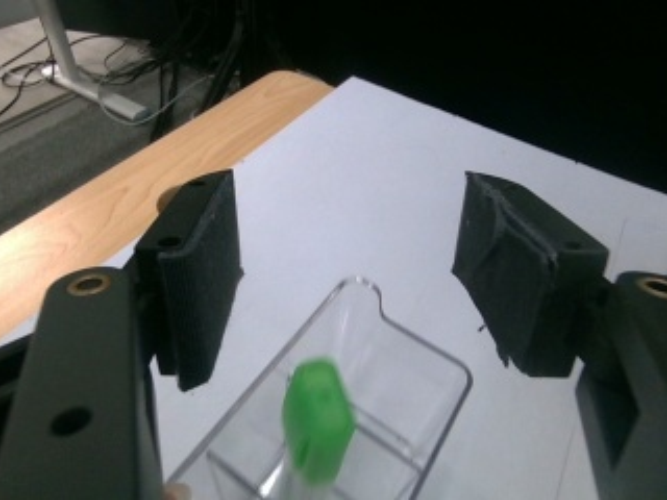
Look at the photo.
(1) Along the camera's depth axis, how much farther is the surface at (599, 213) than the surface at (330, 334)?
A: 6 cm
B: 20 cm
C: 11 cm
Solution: B
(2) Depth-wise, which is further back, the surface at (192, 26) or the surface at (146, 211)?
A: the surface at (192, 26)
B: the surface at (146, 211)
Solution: A
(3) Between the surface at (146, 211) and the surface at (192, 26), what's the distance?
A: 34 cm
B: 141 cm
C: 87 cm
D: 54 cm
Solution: B
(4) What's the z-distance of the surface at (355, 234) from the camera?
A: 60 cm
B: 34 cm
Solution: B
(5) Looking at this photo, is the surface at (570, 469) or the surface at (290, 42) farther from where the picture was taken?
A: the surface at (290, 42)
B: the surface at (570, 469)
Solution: A
